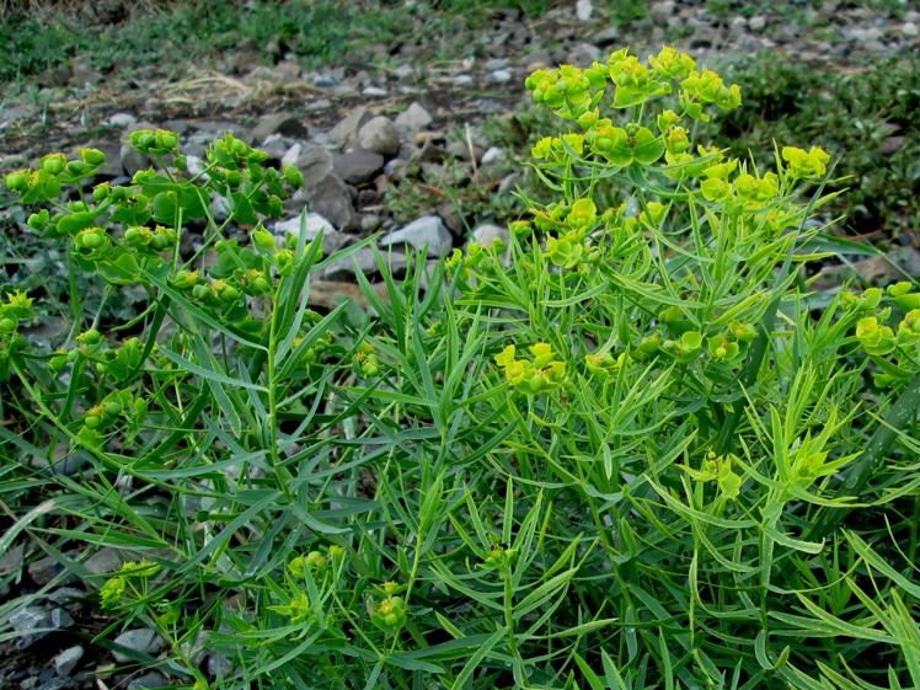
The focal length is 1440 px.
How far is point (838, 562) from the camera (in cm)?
101.1
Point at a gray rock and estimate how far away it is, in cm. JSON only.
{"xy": [368, 266], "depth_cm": 168.5}
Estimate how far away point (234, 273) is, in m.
0.985
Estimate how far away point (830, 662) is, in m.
0.974
